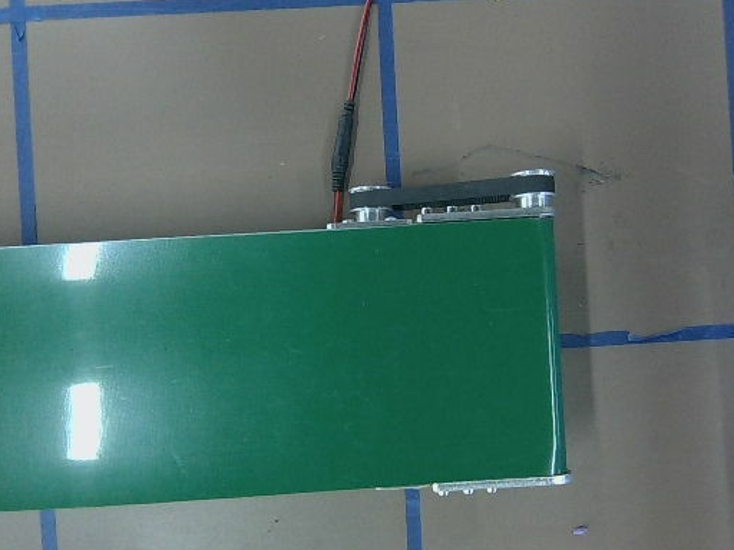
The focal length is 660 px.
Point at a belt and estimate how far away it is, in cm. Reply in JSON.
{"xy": [235, 357], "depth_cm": 38.0}
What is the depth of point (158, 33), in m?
0.44
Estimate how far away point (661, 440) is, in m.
0.46
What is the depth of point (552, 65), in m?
0.45
